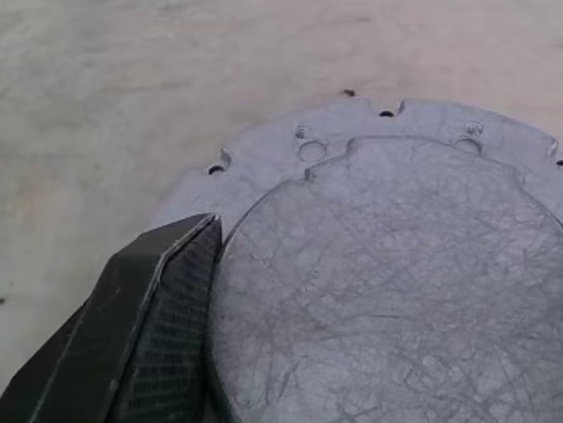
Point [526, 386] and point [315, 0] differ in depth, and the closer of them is point [526, 386].
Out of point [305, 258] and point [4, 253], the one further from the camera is point [4, 253].
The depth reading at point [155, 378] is 7.1 cm.
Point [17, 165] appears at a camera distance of 15.1 cm.
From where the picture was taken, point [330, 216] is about 10.1 cm away.
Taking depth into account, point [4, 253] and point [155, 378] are 7.8 cm apart.
